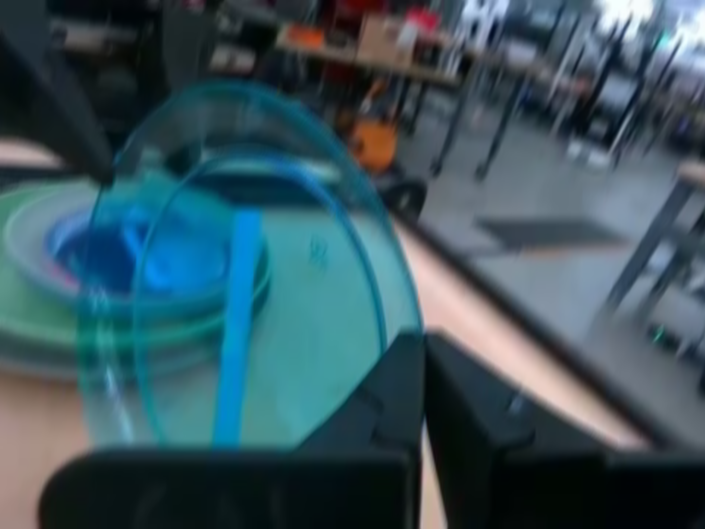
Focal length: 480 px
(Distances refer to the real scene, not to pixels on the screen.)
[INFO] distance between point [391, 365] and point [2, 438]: 1 foot.
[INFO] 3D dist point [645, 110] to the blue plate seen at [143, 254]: 18 feet.
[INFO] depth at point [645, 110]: 15 feet.
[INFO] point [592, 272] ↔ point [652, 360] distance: 3 feet.
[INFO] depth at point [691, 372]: 7 feet.
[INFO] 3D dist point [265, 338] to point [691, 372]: 9 feet.
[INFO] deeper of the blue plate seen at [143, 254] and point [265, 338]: The blue plate seen at [143, 254].
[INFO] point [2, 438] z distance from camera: 1 foot.
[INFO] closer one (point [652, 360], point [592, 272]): Point [652, 360].
